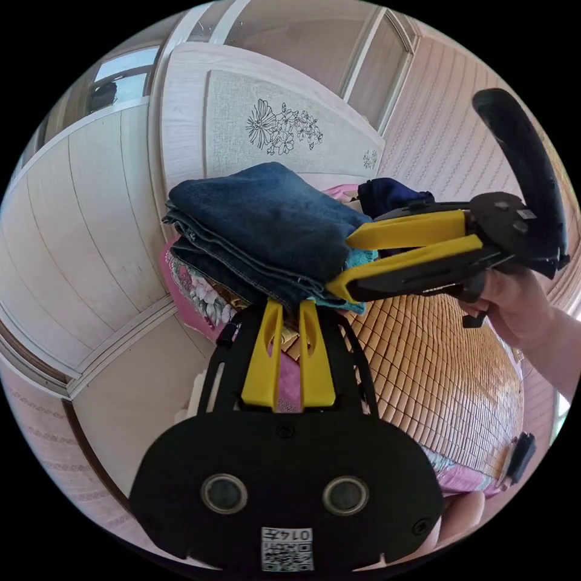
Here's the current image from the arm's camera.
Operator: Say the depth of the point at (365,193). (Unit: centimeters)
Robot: Close to 36.1 cm.
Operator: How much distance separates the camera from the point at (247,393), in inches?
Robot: The camera is 2.4 in from the point at (247,393).
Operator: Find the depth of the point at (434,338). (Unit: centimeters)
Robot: Around 39.1 cm.
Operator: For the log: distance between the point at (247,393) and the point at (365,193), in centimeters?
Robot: Close to 47.0 cm.
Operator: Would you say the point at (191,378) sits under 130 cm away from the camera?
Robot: yes
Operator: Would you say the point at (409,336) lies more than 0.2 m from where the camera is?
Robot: yes
